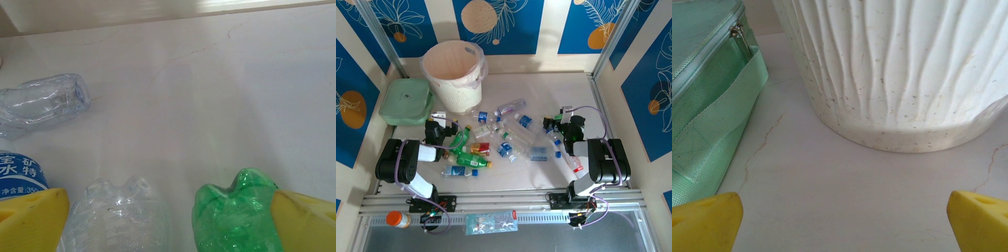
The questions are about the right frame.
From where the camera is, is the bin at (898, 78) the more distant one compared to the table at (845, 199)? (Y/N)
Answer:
N
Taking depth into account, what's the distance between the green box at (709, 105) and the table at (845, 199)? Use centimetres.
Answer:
12.9 centimetres or so.
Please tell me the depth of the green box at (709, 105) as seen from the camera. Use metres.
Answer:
About 0.159 metres from the camera.
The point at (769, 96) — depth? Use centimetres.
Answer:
Approximately 25.7 centimetres.
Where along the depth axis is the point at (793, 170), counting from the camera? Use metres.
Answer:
Maybe 0.183 metres.
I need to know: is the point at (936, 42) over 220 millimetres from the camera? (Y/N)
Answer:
N
